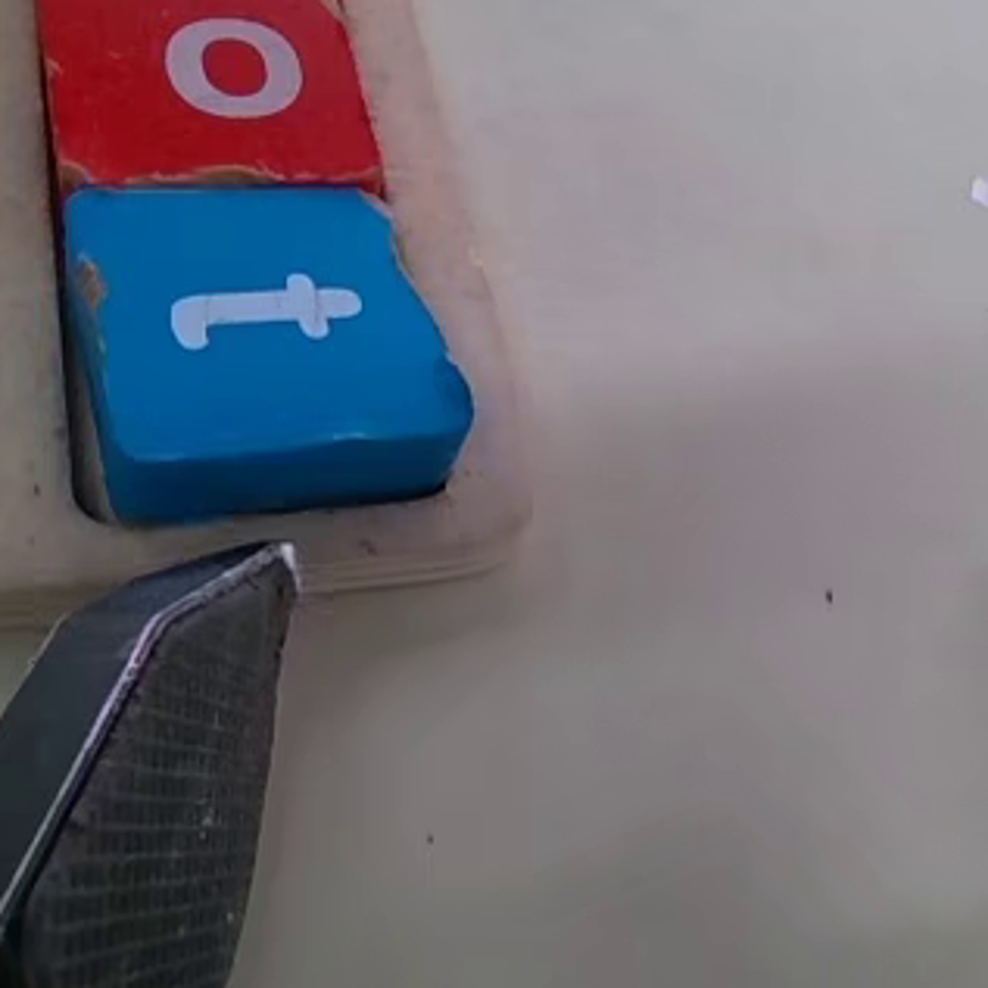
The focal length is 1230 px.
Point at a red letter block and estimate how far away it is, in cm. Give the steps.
Pixel: (191, 79)
Opposite edges: (48, 79), (356, 79)
Size in pixels = 356 − 48 = 308 px
True size ≈ 3.0 cm
Depth = focal length × true size ÷ size in pixels = 1230 × 3.0 ÷ 308 = 12.0 cm
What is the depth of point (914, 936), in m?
0.108
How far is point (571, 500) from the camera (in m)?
0.123
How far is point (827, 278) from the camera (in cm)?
14.7
